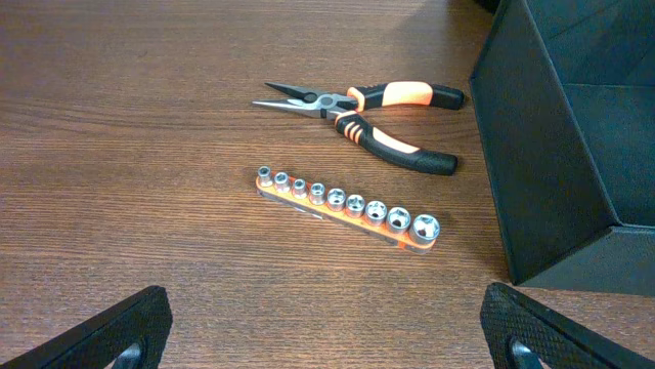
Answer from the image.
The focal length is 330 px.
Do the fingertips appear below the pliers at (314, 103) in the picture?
Yes.
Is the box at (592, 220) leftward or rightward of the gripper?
I'd say right.
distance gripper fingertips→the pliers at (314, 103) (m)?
Distance is 0.195 m.
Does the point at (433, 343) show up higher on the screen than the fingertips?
No.
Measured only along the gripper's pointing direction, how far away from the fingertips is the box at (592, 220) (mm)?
Looks like 40 mm.
